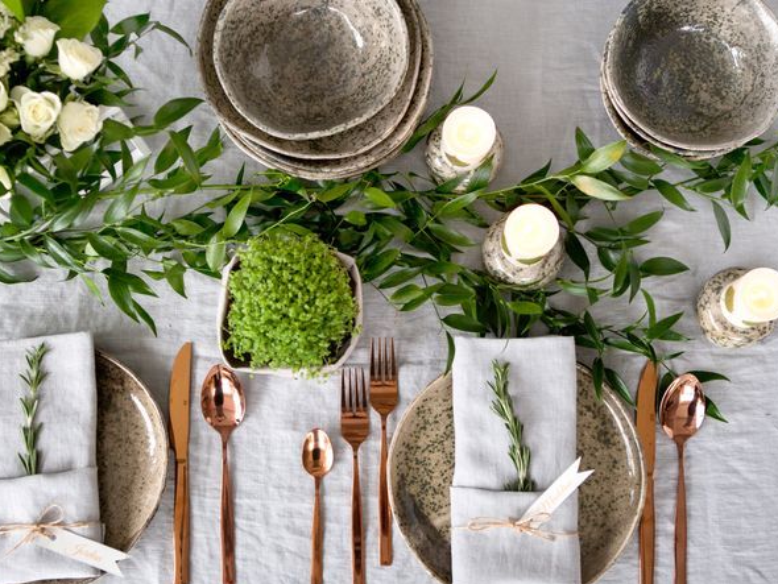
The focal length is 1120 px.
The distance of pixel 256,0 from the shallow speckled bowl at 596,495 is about 545 millimetres.
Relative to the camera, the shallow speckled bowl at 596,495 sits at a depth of 1047 millimetres.
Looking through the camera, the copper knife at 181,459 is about 1044 millimetres away.
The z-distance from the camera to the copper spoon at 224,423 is 1048 millimetres.
